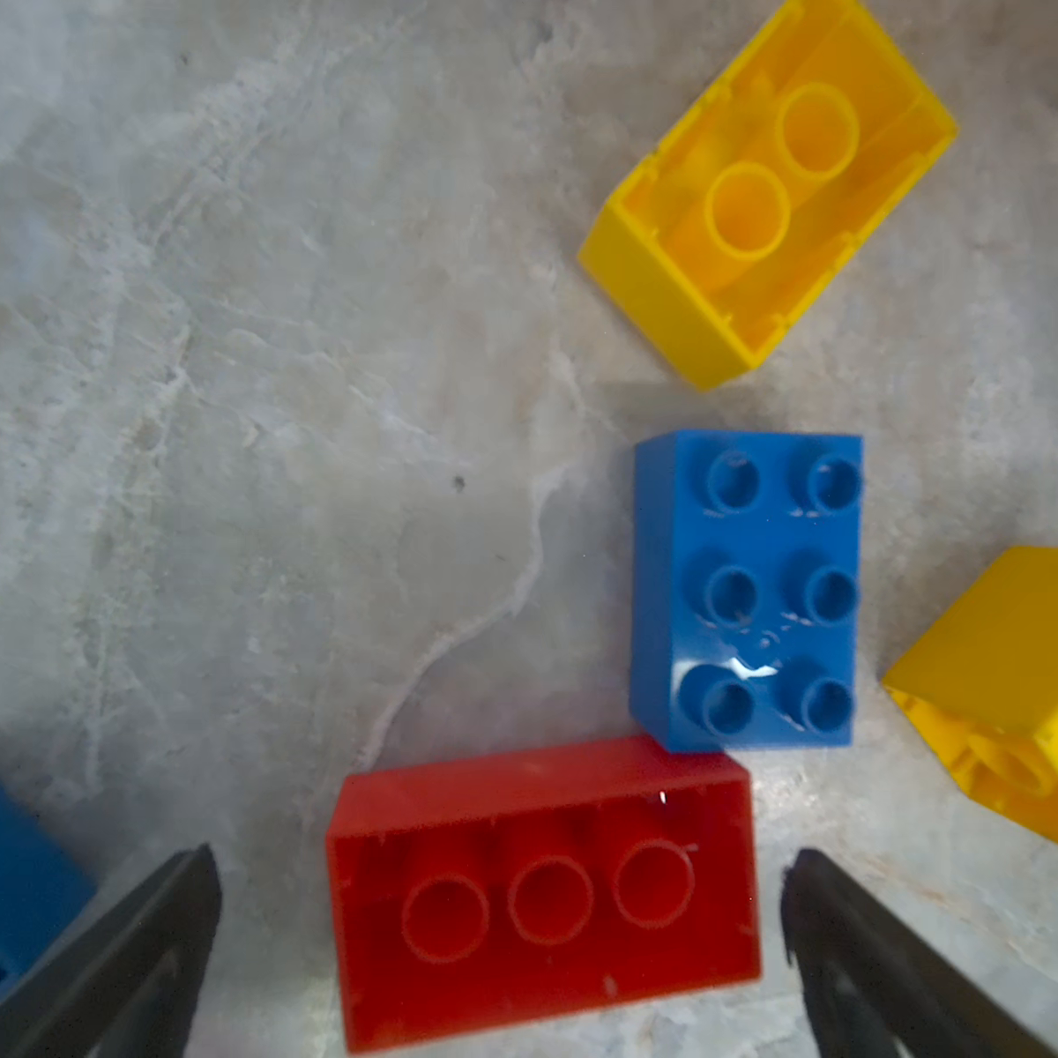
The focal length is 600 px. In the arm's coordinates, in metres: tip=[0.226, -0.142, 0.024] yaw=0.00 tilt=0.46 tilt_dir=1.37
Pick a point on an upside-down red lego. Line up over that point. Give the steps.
Upside-down red lego: pixel (540, 894)
Spot straight below the gripper: (495, 885)
Offset right in the image ≈ 0.007 m
Offset up in the image ≈ -0.001 m
Image right, in the arm's axes = (cos(yaw), sin(yaw)) = (cos(0.00), sin(0.00)) = (1.000, 0.000)
Image up, in the arm's axes = (-sin(yaw), cos(yaw)) = (0.000, 1.000)
Move = offset right × image right + offset up × image up = 0.007 × (1.000, 0.000) + (-0.001) × (0.000, 1.000) = (0.007, -0.001) m
Goal = tip + move = (0.226, -0.142) + (0.007, -0.001) = (0.233, -0.143) m
Length of the move = √(0.007² + (-0.001)²) = 0.007 m
Lined up to begin with (within 0.02 m)? 0.007 < 0.02, so yes
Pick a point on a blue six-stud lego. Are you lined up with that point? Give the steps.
Blue six-stud lego: pixel (748, 585)
Spot straight below the gripper: (495, 885)
Offset right in the image ≈ 0.038 m
Offset up in the image ≈ 0.044 m
Image right, in the arm's axes = (cos(yaw), sin(yaw)) = (cos(0.00), sin(0.00)) = (1.000, 0.000)
Image up, in the arm's axes = (-sin(yaw), cos(yaw)) = (0.000, 1.000)
Move = offset right × image right + offset up × image up = 0.038 × (1.000, 0.000) + 0.044 × (0.000, 1.000) = (0.038, 0.044) m
Goal = tip + move = (0.226, -0.142) + (0.038, 0.044) = (0.264, -0.098) m
Length of the move = √(0.038² + 0.044²) = 0.058 m
Lined up (within 0.02 m)? 0.058 ≥ 0.02, so no
